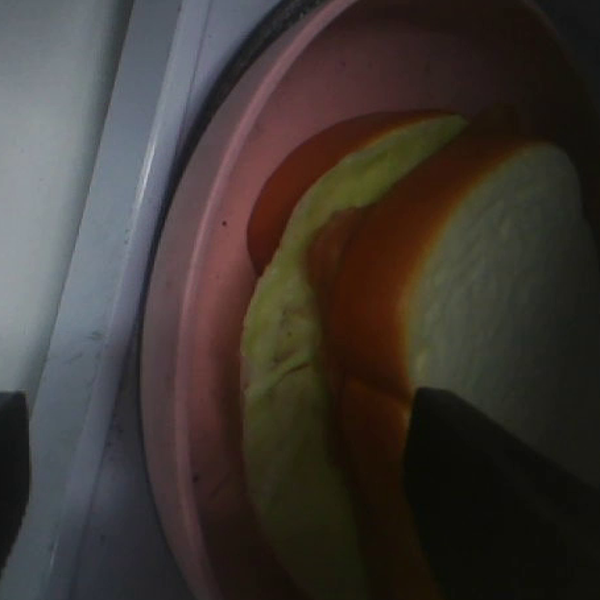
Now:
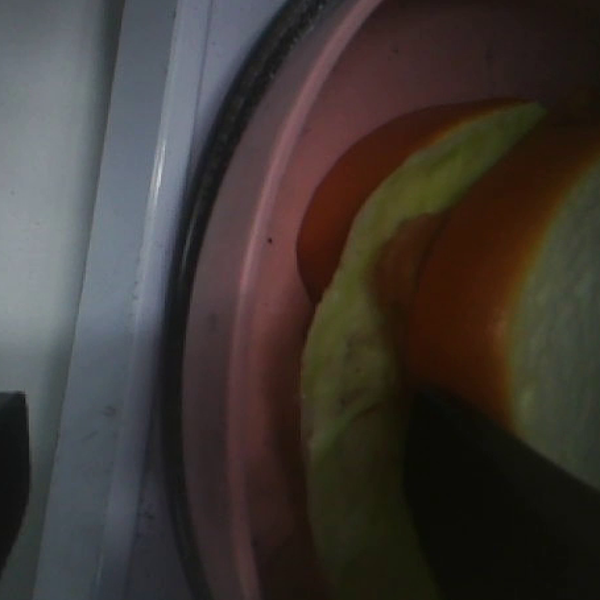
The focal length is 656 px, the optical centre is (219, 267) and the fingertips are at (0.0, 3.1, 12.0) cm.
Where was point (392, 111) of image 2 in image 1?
[337, 116]
